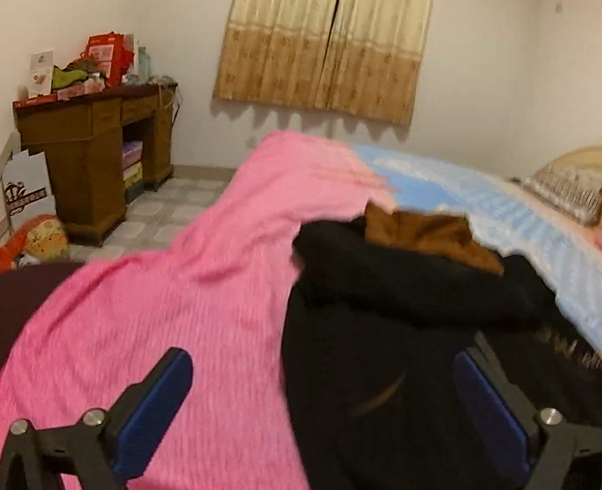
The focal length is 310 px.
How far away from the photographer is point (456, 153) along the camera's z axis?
219.5 cm

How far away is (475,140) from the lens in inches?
83.97

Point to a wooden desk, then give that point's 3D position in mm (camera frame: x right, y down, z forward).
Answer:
(91, 143), at (-1008, -496, 1190)

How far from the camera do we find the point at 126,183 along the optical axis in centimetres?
171.9

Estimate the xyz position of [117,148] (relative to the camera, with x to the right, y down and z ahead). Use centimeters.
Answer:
(-100.3, -53.1, 143.4)

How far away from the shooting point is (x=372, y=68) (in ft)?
6.364

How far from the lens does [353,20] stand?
1.782 meters

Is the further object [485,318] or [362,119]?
[362,119]

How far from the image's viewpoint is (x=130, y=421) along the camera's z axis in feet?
0.209

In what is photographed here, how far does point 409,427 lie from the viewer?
224 mm

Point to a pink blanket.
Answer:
(167, 312)

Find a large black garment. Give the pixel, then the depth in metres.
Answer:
(407, 348), 0.309 metres

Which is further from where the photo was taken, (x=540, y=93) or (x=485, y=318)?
(x=540, y=93)

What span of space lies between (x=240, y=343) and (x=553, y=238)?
1051 millimetres

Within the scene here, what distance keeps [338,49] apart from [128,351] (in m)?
2.247

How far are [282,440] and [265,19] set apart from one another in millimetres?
2371

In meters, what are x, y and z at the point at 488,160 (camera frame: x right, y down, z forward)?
(1.551, -0.731, 2.191)

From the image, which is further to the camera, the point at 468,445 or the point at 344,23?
the point at 344,23

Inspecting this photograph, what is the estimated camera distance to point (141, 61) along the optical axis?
175.1cm

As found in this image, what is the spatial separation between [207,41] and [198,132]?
712 millimetres
